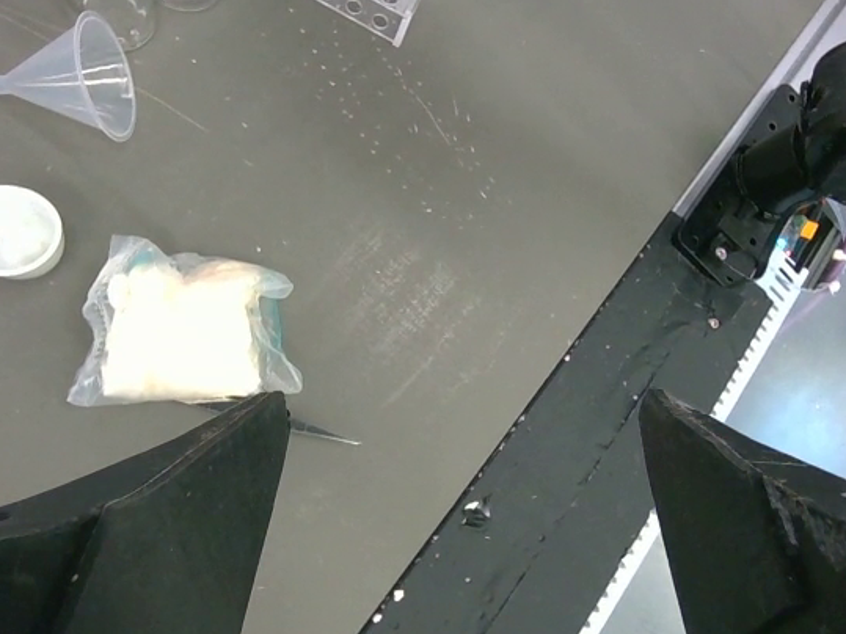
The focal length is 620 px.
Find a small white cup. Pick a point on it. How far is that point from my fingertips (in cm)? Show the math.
Where the fingertips would meet: pixel (460, 406), depth ≈ 14.9 cm
Small white cup: pixel (3, 228), depth ≈ 29.3 cm
Ahead = object depth - fingertip depth = 29.3 - 14.9 = 14.4 cm
Right of the fingertips ≈ -22.0 cm
Down from the fingertips ≈ -6.7 cm
Total distance = √(ahead² + right² + down²) = √(14.4² + (-22.0)² + (-6.7)²) = 27.1 cm
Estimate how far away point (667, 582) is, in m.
0.42
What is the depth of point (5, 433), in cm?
30.8
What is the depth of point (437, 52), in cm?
42.5
